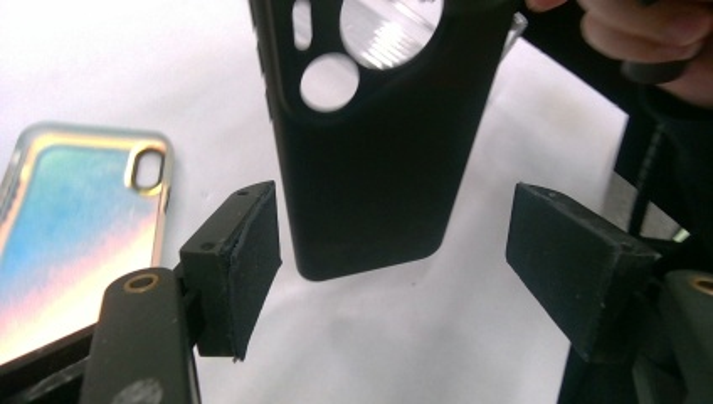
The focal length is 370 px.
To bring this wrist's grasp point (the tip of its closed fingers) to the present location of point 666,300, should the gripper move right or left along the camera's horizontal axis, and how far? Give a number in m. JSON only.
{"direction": "right", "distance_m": 0.044}

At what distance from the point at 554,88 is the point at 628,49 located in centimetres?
27.1

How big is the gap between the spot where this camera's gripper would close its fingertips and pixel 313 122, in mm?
36

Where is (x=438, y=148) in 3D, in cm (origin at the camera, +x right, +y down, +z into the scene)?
(3.1, -2.0, 13.9)

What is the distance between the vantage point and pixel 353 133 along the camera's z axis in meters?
0.123

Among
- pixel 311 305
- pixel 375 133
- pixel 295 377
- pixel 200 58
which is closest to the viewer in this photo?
pixel 375 133

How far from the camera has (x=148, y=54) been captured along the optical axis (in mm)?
253

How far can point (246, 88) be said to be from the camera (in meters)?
0.266

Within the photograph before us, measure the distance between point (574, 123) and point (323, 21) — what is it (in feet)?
1.242

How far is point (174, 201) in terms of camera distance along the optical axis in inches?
8.24

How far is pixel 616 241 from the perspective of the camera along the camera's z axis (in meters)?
0.071

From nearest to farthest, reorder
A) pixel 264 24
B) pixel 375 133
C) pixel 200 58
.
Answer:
pixel 264 24
pixel 375 133
pixel 200 58

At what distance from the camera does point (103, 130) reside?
0.216 m

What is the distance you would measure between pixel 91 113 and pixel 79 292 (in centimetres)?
11.0

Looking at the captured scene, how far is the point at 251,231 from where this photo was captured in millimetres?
82

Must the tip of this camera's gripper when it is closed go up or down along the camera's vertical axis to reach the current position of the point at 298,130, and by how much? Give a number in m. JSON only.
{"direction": "up", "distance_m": 0.025}

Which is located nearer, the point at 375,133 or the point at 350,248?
the point at 375,133

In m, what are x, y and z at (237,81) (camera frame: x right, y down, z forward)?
(-0.087, -0.088, 0.267)

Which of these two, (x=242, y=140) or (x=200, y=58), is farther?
(x=200, y=58)

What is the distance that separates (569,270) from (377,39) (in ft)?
1.015

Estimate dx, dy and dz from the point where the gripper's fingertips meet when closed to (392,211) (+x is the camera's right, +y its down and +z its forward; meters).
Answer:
(0.005, 0.002, 0.045)

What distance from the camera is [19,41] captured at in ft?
0.743

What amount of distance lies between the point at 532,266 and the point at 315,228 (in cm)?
8.4

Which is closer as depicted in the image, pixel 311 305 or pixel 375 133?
pixel 375 133

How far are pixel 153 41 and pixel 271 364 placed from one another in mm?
235

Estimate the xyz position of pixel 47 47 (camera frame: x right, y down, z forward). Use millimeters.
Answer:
(-196, -98, 230)

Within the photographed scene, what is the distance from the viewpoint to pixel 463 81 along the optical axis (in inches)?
4.71
